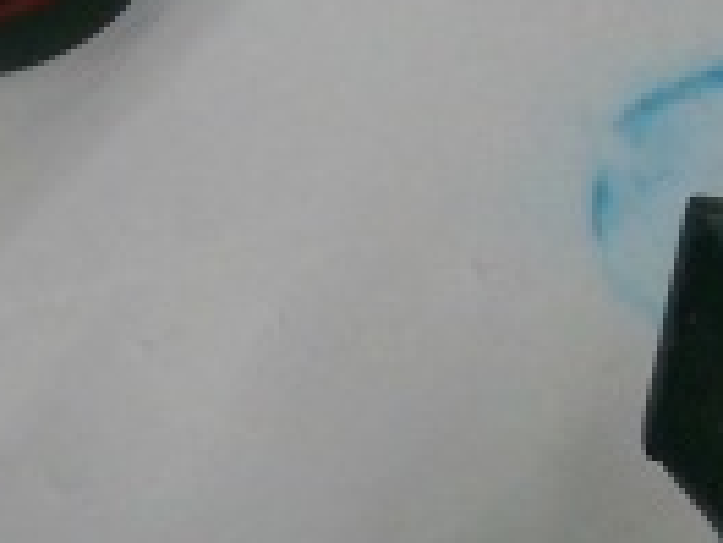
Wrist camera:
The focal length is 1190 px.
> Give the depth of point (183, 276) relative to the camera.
17.0 cm
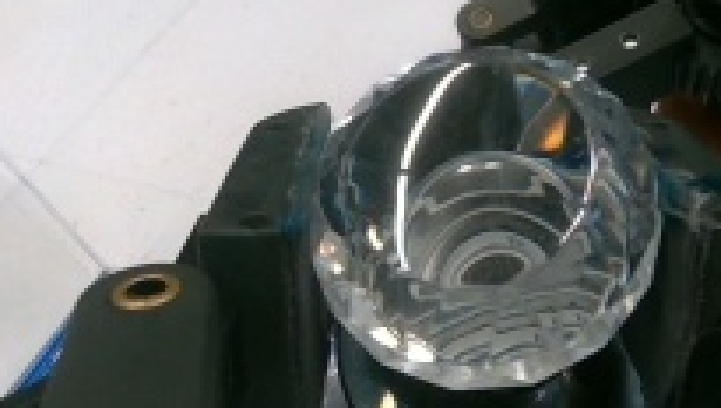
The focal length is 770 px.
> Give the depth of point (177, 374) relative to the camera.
6.7 cm
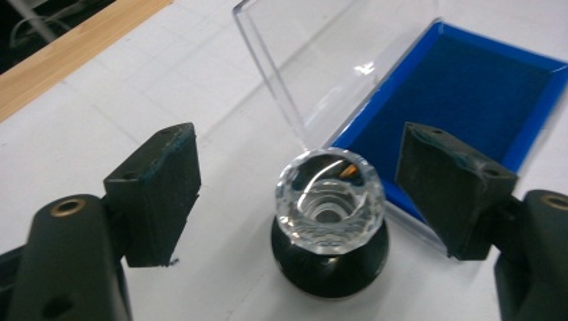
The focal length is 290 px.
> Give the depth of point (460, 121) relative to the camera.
15.9 cm
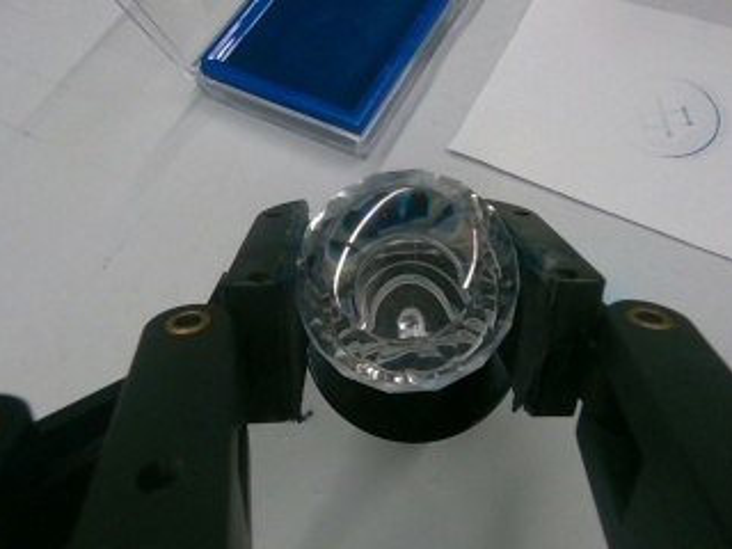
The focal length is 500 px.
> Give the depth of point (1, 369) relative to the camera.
18.8 cm
